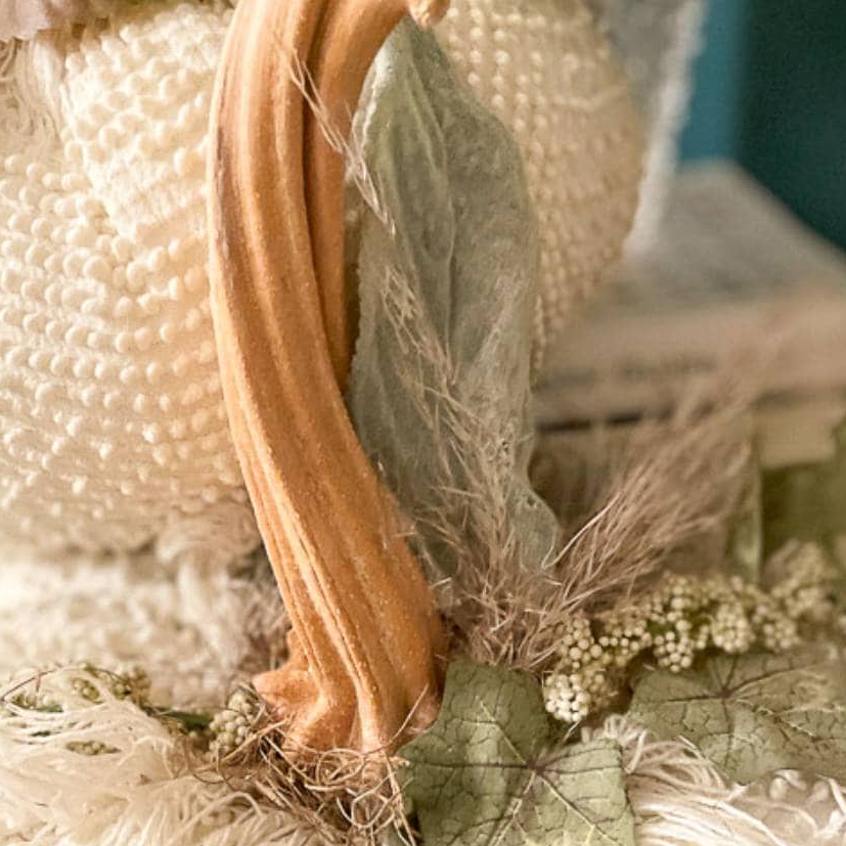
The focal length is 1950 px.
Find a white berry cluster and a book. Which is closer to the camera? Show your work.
White berry cluster: pixel (691, 629), depth ≈ 42.9 cm
Book: pixel (724, 316), depth ≈ 57.4 cm
Compare the depths: 42.9 < 57.4
Closer to the camera: white berry cluster
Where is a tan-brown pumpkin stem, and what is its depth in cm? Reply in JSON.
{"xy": [306, 309], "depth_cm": 38.0}
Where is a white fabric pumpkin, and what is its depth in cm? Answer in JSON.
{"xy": [107, 263], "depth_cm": 40.3}
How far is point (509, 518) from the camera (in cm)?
41.3
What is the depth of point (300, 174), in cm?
37.5
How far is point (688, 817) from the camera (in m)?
0.40
